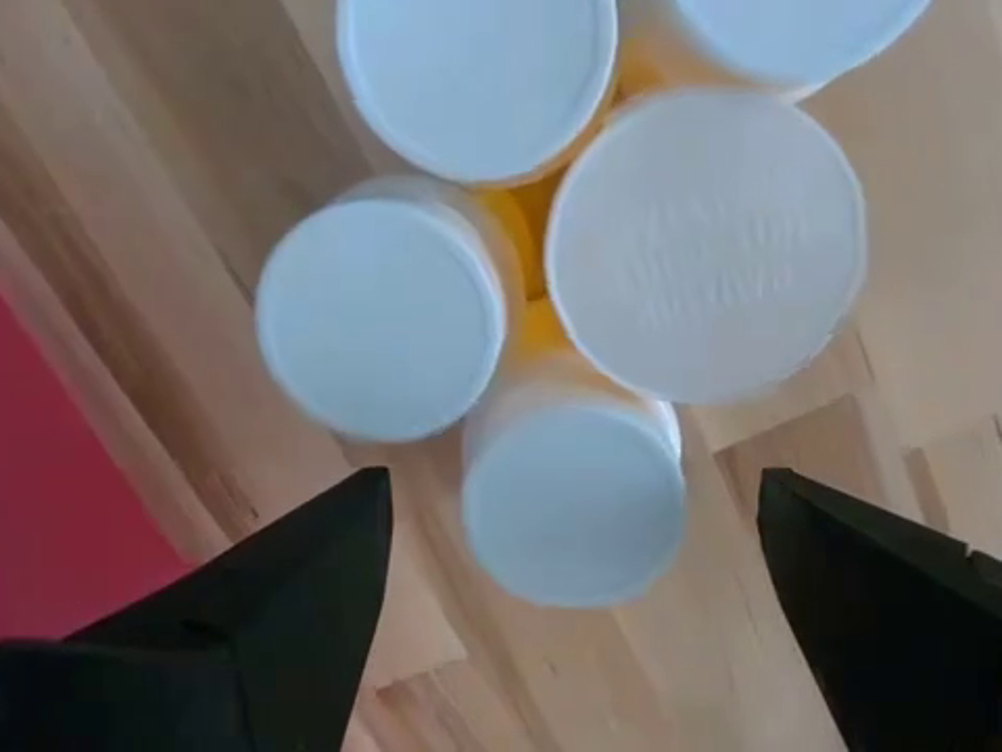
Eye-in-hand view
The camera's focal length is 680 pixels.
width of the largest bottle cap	4.5 cm
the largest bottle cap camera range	9.4 cm
